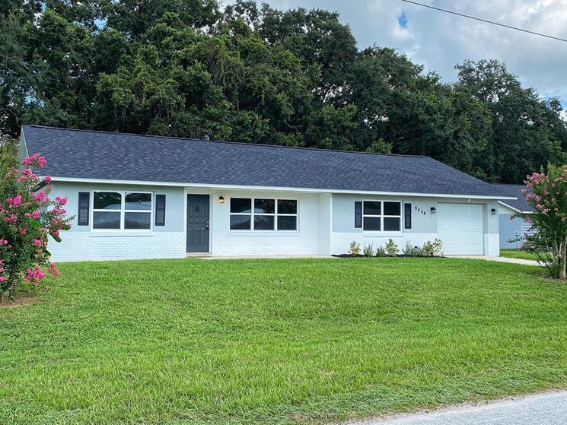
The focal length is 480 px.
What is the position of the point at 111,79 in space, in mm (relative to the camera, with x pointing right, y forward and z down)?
(-9100, 25109, -7039)

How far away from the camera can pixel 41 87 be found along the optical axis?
82.2 feet

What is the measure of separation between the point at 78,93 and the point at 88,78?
1066mm

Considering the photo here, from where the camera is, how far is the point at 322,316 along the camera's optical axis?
8242 millimetres

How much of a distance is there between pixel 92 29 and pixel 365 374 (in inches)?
1203

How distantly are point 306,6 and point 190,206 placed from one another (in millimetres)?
25639

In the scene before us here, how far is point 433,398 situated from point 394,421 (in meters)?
0.68

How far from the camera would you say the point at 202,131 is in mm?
24826

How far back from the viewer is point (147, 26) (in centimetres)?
2983

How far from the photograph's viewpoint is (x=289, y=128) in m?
31.8

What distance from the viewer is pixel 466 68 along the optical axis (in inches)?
1791

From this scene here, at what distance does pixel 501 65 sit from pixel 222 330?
148 ft

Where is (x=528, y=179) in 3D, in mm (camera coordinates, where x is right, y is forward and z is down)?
(6409, 12868, -863)

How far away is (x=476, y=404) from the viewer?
4.42 metres

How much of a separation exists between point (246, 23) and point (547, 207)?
26.0 metres

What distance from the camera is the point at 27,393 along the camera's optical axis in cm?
428

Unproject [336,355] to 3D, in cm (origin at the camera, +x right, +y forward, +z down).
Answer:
(62, 580, 170)

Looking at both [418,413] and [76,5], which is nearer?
[418,413]

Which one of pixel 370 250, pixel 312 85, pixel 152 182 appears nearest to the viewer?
pixel 152 182

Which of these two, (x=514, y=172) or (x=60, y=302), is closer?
(x=60, y=302)

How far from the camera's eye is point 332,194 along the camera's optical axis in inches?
675

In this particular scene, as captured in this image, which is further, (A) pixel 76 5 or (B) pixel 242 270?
(A) pixel 76 5

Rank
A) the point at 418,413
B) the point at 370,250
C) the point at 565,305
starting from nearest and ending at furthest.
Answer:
1. the point at 418,413
2. the point at 565,305
3. the point at 370,250
